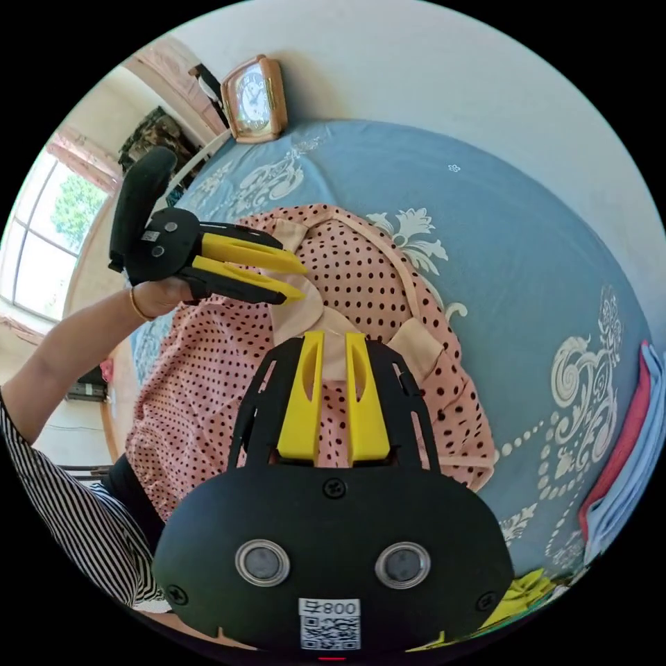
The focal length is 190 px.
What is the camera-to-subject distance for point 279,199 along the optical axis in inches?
11.32

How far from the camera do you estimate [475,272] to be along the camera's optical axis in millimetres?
169

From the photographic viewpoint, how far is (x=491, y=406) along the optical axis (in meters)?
0.143

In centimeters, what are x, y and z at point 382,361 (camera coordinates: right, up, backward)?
(2.6, -1.1, -9.5)

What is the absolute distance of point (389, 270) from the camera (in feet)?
0.639

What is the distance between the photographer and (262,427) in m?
0.066

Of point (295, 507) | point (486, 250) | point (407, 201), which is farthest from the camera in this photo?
point (407, 201)

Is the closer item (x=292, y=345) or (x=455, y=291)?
(x=292, y=345)

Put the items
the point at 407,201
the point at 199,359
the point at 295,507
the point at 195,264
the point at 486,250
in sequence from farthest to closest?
the point at 199,359
the point at 407,201
the point at 486,250
the point at 195,264
the point at 295,507

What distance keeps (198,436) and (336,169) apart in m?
0.476

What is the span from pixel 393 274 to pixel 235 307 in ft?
0.665

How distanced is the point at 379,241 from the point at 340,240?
0.160 feet

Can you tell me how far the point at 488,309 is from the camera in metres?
0.159

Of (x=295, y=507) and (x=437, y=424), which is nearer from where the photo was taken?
(x=295, y=507)

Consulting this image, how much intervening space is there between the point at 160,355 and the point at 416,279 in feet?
1.453

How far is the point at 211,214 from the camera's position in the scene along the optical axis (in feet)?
1.198

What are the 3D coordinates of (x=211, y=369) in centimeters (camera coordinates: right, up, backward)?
(-17.2, -4.2, -24.6)

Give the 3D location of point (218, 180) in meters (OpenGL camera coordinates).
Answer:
(-0.352, 0.493, -0.420)

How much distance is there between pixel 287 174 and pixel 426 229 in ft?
1.004

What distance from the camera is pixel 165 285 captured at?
12.8 cm

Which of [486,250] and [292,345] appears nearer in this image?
[292,345]

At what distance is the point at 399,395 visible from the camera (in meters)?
0.078

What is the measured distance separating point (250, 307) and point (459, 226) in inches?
11.15
